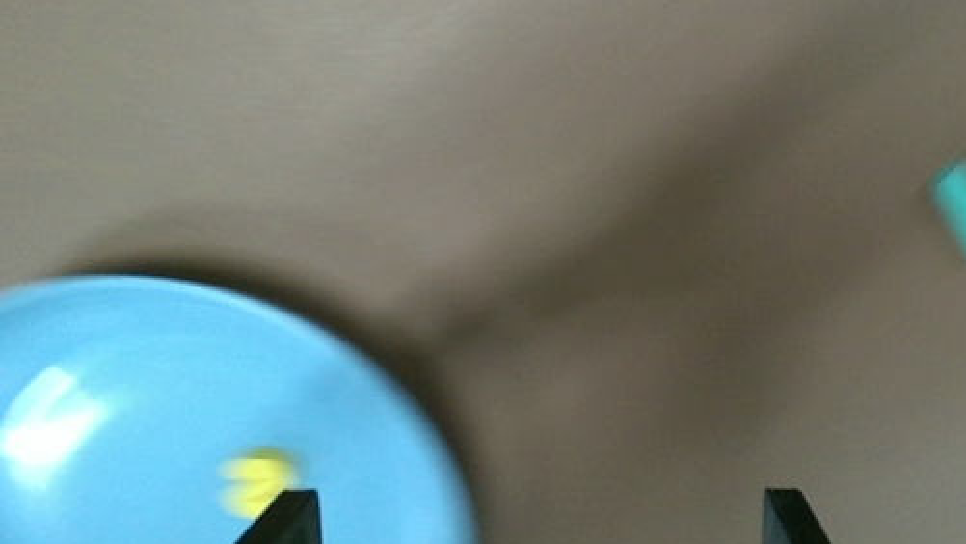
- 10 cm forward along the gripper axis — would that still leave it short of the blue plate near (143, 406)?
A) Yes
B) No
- B) No
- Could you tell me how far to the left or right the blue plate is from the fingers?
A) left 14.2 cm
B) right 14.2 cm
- A) left 14.2 cm
